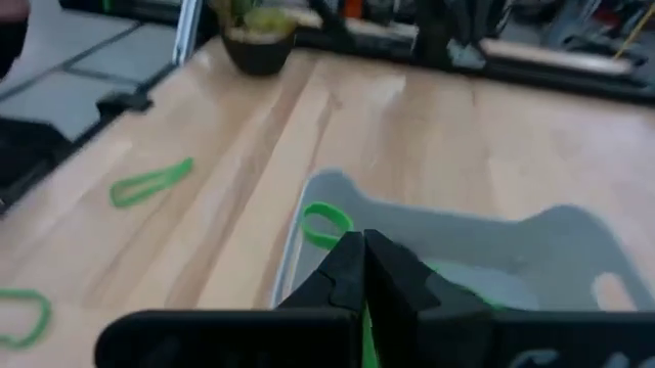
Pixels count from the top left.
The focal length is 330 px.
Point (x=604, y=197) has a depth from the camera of 35.1 centimetres.
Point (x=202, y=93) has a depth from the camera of 42.3 centimetres.
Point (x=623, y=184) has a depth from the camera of 37.0 centimetres.
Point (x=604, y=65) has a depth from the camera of 57.0 centimetres.
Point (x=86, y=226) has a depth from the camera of 26.9 centimetres.
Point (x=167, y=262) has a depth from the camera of 25.3 centimetres.
